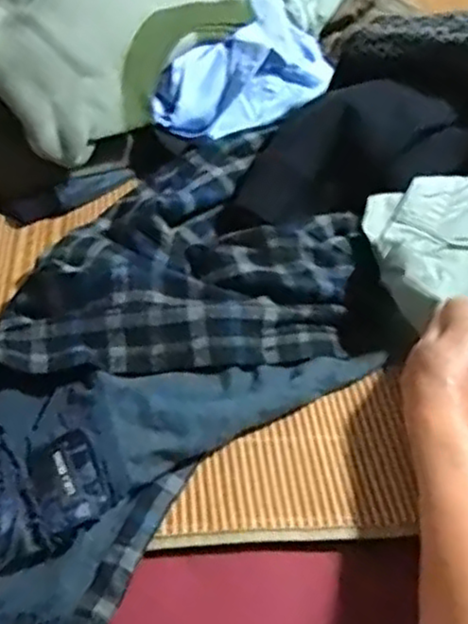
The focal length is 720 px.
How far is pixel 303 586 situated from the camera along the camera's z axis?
48.9 cm

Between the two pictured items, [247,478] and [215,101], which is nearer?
[247,478]

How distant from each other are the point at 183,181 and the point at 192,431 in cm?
30.9

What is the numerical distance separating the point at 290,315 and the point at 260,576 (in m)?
0.205

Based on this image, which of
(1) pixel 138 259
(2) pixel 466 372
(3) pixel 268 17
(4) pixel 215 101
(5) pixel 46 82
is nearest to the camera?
(2) pixel 466 372

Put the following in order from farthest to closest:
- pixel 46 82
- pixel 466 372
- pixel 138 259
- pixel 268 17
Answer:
pixel 268 17 > pixel 46 82 > pixel 138 259 > pixel 466 372

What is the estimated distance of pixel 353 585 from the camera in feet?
1.588

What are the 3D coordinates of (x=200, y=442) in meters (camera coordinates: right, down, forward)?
(-0.024, 0.093, 0.511)

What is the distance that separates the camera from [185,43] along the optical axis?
0.741 m

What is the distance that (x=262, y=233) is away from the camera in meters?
0.636

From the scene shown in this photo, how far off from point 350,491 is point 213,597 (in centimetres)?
12.1

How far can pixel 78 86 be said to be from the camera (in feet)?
2.248

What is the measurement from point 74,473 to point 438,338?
0.912 feet

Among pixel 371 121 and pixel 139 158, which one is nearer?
pixel 371 121

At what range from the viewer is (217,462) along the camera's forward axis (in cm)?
53.3

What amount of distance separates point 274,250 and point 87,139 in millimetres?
217

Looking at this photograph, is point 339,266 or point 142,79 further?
point 142,79

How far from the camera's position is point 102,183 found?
29.26 inches

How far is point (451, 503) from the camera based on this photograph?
0.430m

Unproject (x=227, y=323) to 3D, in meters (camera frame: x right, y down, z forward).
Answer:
(-0.006, 0.009, 0.570)

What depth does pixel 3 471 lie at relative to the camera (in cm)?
47.7

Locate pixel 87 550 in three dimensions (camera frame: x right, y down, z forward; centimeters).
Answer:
(-9.7, 15.6, 46.9)

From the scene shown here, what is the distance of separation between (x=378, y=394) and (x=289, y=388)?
0.251 feet
